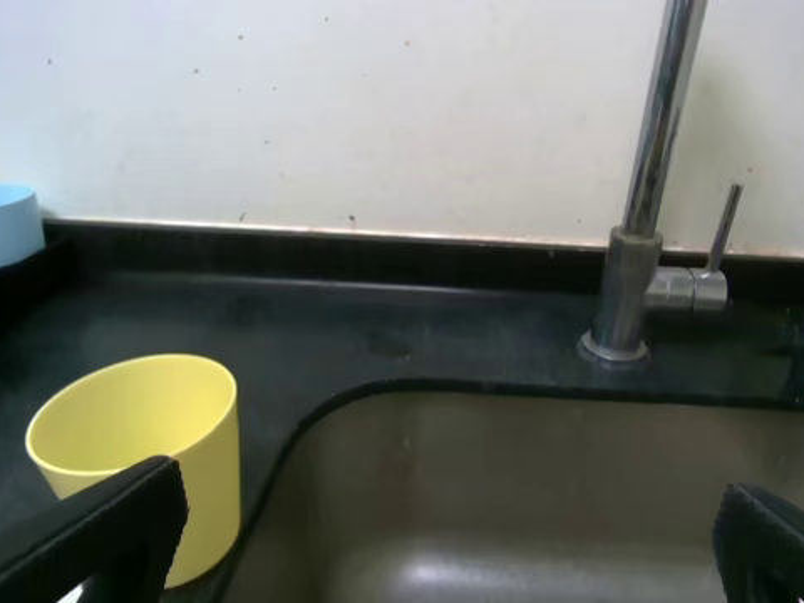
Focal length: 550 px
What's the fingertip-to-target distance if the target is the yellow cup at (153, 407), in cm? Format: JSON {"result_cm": 21.0}
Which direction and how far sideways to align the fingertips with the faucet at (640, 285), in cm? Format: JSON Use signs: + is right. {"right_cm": 11.1}
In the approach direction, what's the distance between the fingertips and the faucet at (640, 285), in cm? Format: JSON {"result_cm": 25.9}
